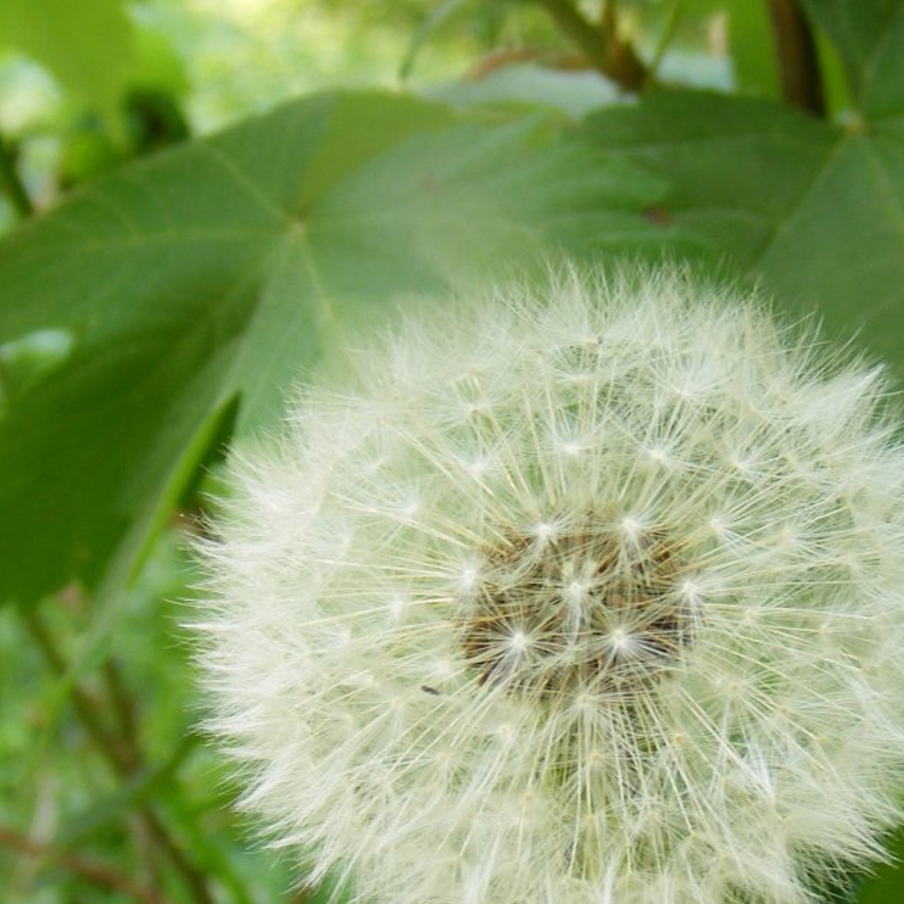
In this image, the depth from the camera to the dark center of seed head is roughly 15.3 cm.
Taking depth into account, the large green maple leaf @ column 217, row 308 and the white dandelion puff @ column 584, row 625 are 5.5 cm apart.
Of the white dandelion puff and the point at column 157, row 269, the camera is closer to the white dandelion puff.
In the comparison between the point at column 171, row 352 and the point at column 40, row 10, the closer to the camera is the point at column 171, row 352.
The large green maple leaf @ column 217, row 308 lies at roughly 19.2 cm from the camera.
